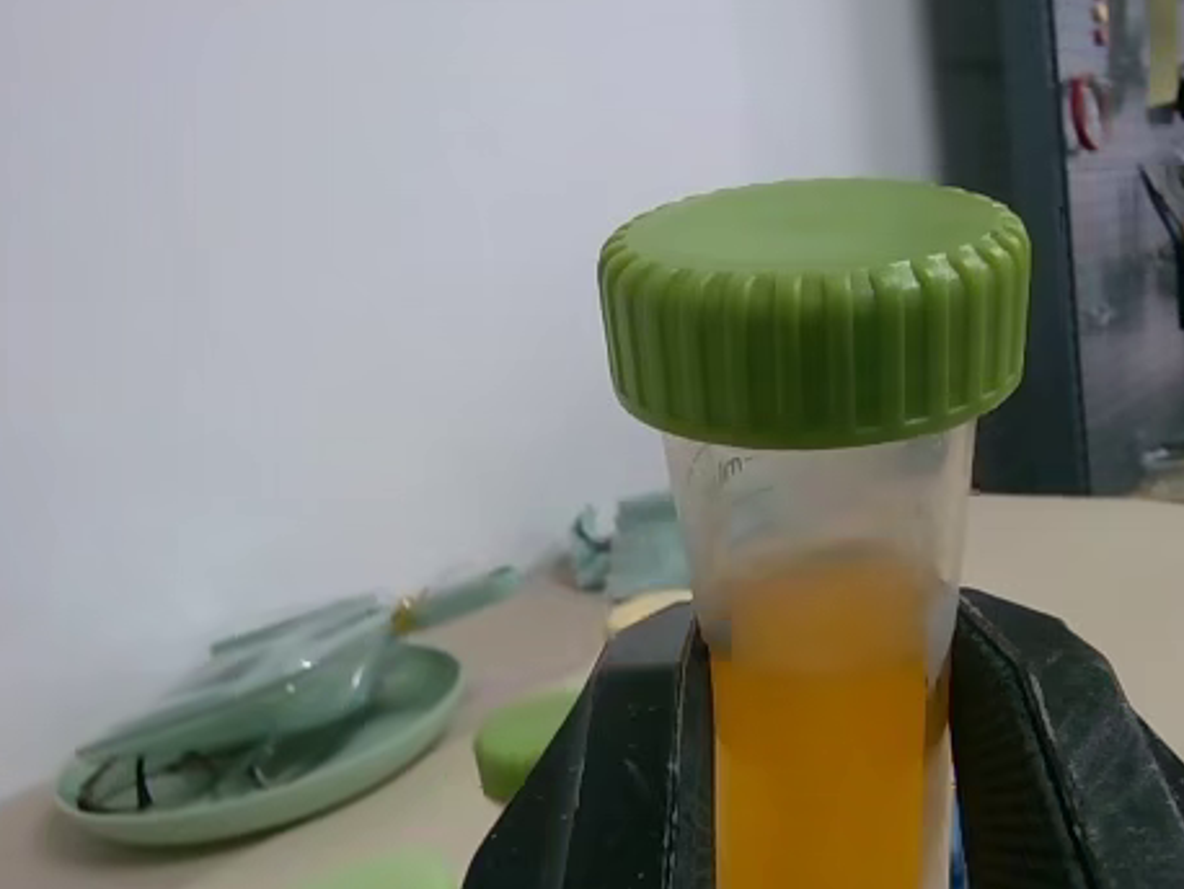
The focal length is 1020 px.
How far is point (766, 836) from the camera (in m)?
0.098
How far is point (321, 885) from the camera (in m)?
0.173
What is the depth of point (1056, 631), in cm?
8.4
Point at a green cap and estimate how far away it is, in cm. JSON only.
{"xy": [802, 311], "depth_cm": 6.7}
